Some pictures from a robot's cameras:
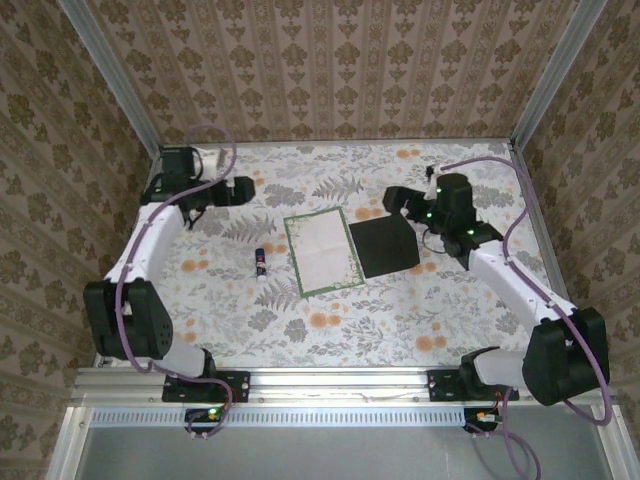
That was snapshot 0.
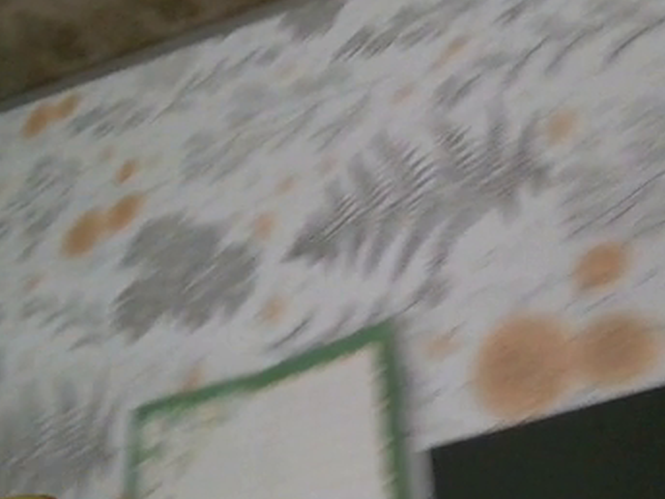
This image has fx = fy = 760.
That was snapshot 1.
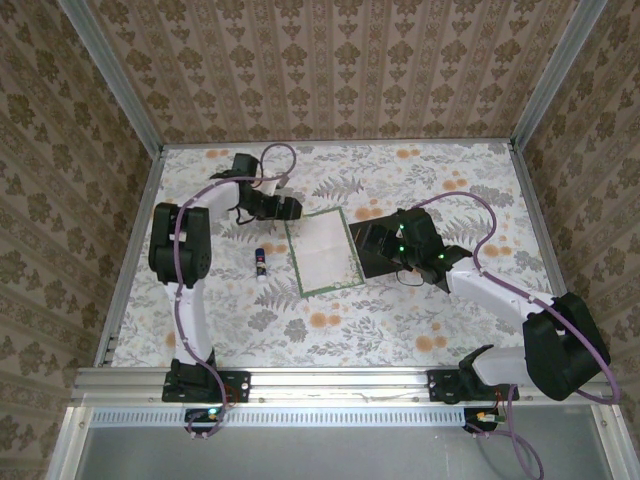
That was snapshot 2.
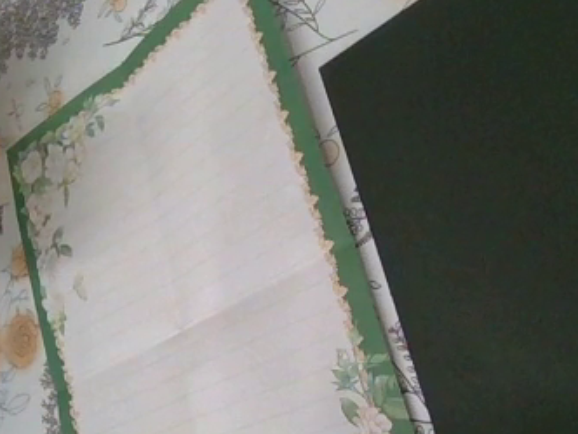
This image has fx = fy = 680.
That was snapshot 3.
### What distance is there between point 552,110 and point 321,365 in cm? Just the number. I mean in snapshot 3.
10.3

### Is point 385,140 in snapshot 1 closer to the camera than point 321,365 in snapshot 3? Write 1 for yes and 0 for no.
0

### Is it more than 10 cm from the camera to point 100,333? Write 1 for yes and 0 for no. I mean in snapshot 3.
1

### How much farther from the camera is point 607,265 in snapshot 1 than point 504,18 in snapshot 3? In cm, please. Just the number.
11.2

